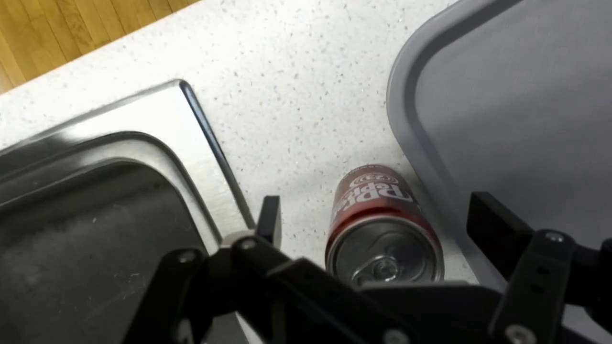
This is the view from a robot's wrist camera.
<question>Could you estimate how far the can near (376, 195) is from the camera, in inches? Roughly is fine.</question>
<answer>7 inches.</answer>
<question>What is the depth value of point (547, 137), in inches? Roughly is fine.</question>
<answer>10 inches.</answer>
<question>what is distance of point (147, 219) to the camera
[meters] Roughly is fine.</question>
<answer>0.29 meters.</answer>
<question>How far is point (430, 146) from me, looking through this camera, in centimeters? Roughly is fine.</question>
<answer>25 centimeters.</answer>
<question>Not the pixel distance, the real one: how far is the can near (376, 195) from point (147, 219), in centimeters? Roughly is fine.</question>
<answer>20 centimeters.</answer>
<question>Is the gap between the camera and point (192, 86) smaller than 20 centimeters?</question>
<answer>No.</answer>
